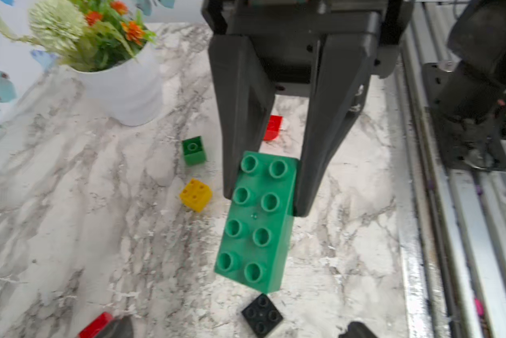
How far is the yellow brick at x=195, y=194 to the small green brick at x=193, y=151? Roughly is fine. Don't use digits.
seven centimetres
To grasp the black square brick at x=261, y=316, what opening width is needed? Roughly is fine. Don't use digits.
three centimetres
